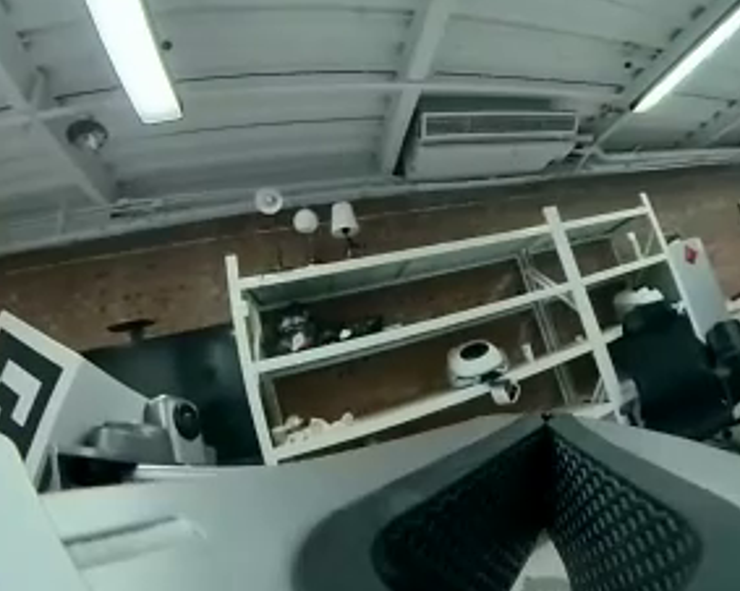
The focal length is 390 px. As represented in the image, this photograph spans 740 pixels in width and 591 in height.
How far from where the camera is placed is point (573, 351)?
2.23 meters

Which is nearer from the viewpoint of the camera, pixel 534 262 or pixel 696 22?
pixel 696 22

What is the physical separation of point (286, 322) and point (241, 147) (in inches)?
51.01

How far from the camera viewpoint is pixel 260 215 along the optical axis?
9.611 feet

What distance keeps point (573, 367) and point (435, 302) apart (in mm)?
1173

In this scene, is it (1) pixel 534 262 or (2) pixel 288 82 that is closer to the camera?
(2) pixel 288 82

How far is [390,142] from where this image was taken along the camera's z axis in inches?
103.63

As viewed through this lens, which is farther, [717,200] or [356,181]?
[717,200]

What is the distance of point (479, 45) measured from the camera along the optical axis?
2.00 metres

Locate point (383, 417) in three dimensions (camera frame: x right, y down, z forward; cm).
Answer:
(4.6, 62.3, 212.3)

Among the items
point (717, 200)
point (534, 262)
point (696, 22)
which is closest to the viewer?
point (696, 22)

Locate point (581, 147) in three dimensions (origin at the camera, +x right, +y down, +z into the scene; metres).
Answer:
(1.742, -1.269, 2.874)

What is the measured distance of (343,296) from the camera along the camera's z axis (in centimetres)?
282.2

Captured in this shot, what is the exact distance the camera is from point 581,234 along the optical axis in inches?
106.82

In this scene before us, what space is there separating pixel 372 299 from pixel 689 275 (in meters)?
2.47

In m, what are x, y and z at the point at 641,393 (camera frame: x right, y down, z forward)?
(1.536, 0.668, 1.972)

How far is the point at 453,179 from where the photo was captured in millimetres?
2967

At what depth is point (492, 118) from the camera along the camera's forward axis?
237.7cm

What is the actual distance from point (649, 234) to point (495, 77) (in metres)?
1.94

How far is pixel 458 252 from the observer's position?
2.42 m

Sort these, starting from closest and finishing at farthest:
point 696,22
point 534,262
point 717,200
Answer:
point 696,22 → point 534,262 → point 717,200

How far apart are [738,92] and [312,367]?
4.78m

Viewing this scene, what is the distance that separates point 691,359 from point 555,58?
7.293 feet
